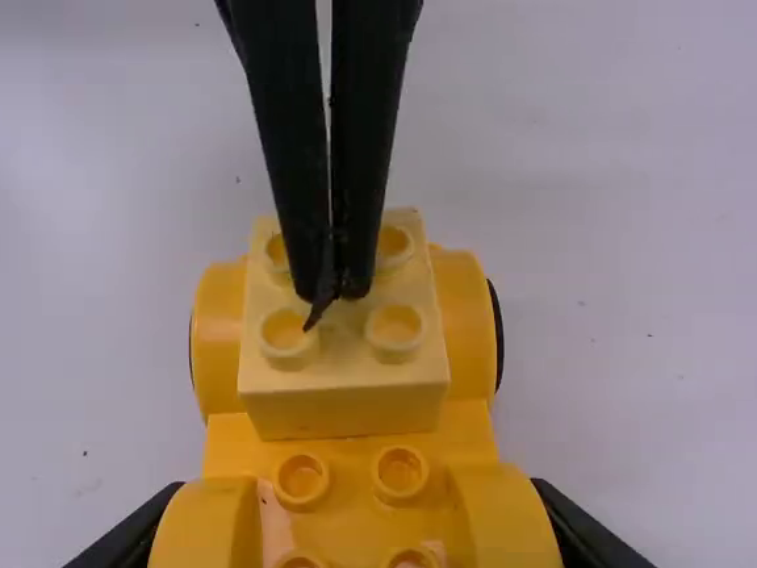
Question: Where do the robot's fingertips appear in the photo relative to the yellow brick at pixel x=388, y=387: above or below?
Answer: below

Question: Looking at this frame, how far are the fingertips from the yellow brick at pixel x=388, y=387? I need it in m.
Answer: 0.031 m

